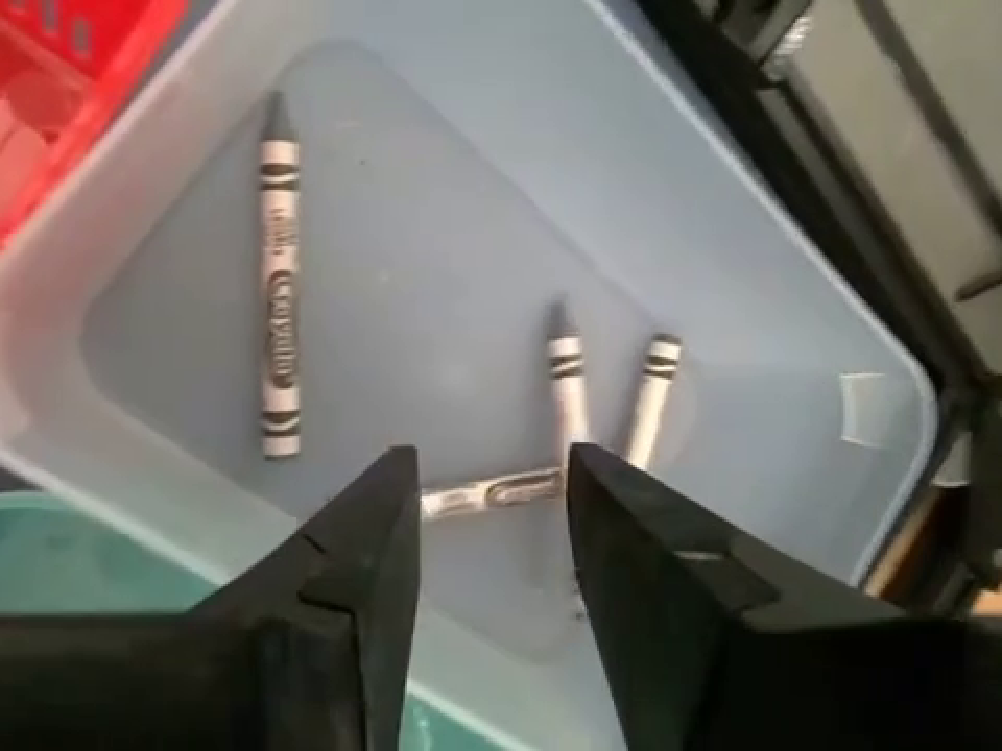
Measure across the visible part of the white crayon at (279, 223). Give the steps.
True size ≈ 8.8 cm
Opposite edges: (279, 97), (279, 457)
Apparent size = 457 − 97 = 360 px
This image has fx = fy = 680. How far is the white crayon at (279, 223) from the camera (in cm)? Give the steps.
Depth = focal length × true size ÷ apparent size = 680 × 8.8 ÷ 360 = 16.6 cm
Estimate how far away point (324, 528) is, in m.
0.076
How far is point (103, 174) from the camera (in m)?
0.105
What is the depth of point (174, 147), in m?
0.141
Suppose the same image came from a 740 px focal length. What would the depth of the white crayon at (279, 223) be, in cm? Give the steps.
Depth = focal length × true size ÷ apparent size = 740 × 8.8 ÷ 360 = 18.1 cm
